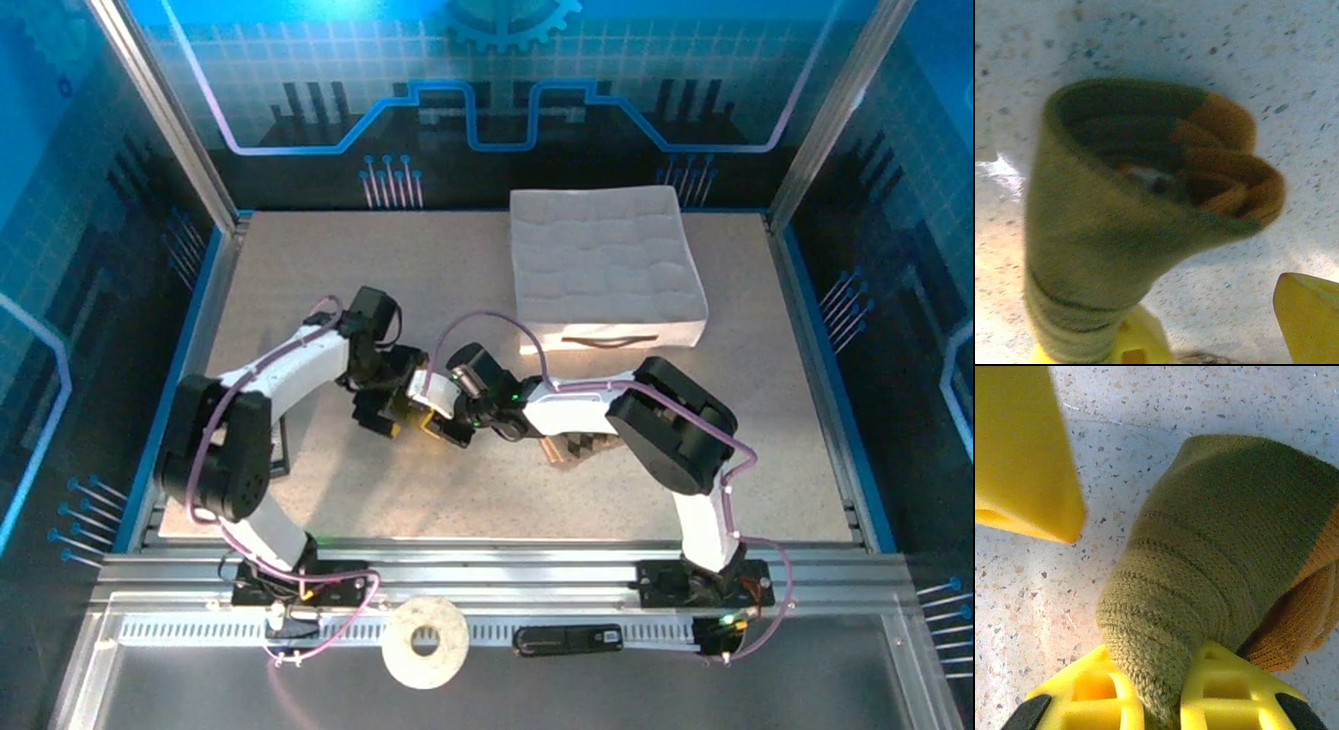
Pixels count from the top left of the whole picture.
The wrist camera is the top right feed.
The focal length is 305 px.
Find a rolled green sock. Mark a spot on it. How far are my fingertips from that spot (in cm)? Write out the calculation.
Where the fingertips would meet: at (1121, 288), depth ~ 9.3 cm
Rolled green sock: at (1102, 224), depth ~ 7.3 cm
Forward = object depth - fingertip depth = 7.3 - 9.3 = -2.0 cm
Right of the fingertips ~ -0.5 cm
Down from the fingertips ~ -2.3 cm
Total distance = sqrt(forward**2 + right**2 + down**2) = sqrt((-2.0)**2 + (-0.5)**2 + (-2.3)**2) = 3.1 cm
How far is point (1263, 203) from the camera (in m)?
0.088
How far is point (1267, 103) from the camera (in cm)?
11.5
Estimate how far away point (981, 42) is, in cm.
8.2
